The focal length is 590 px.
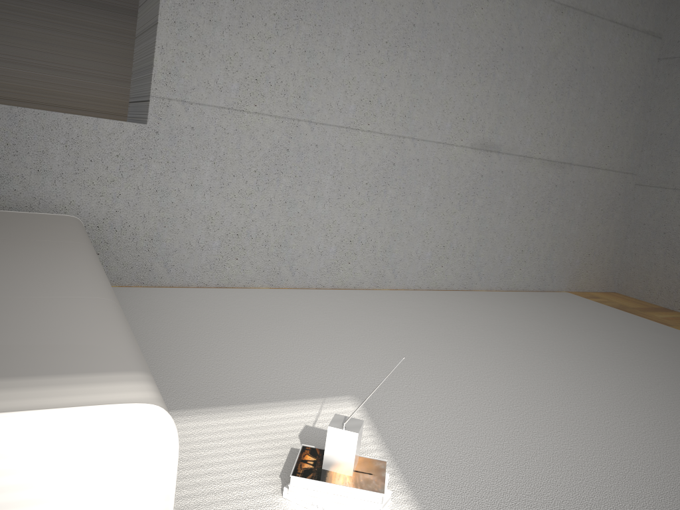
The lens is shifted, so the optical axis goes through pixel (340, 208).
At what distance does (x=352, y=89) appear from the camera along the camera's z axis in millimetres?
4187

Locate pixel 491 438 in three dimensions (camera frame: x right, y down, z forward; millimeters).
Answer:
(581, 883, 2248)

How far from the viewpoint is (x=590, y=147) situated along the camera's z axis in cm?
541

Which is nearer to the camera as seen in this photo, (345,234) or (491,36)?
(345,234)

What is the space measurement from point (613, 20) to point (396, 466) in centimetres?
479

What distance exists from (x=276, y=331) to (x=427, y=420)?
1104mm

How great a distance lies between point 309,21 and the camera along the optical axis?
396cm

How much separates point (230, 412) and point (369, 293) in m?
2.27

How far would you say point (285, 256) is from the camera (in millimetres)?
4136

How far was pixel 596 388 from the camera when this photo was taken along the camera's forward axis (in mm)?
2967

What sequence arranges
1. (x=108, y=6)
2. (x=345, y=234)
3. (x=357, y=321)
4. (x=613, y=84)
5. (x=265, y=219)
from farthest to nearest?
1. (x=108, y=6)
2. (x=613, y=84)
3. (x=345, y=234)
4. (x=265, y=219)
5. (x=357, y=321)

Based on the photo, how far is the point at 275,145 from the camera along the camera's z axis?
398 centimetres

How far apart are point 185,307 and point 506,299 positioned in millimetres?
2687

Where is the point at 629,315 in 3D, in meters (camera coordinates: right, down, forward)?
(2.40, 0.89, 4.87)

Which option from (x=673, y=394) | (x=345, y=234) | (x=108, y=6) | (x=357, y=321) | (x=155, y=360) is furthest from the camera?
(x=108, y=6)

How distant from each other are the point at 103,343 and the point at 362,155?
10.4 ft

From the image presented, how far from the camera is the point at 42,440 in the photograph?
0.95 metres

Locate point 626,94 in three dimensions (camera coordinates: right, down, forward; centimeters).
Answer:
(270, -107, 553)

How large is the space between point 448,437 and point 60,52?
6.57 meters

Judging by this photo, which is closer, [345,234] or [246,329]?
[246,329]

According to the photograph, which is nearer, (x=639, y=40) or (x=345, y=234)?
(x=345, y=234)

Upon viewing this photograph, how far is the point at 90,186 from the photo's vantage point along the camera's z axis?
137 inches

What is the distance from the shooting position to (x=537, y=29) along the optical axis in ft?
16.1
